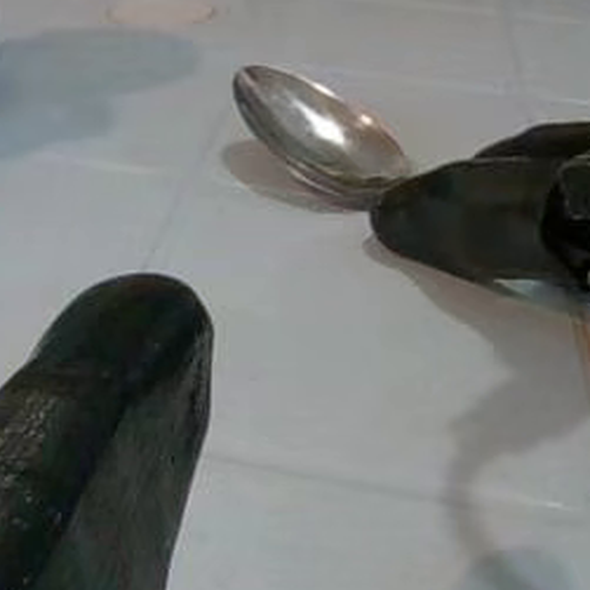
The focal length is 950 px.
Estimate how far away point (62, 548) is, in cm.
6.2
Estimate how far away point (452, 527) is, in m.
0.179
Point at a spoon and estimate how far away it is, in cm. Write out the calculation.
Location: (327, 139)
Edge pixels: (283, 163), (345, 102)
Apparent size = √((345 − 283)² + (163 − 102)²) = 87 px
Actual size ≈ 2.7 cm
Distance from the camera = focal length × actual size / apparent size = 950 × 2.7 / 87 = 29.5 cm
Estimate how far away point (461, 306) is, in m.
0.239
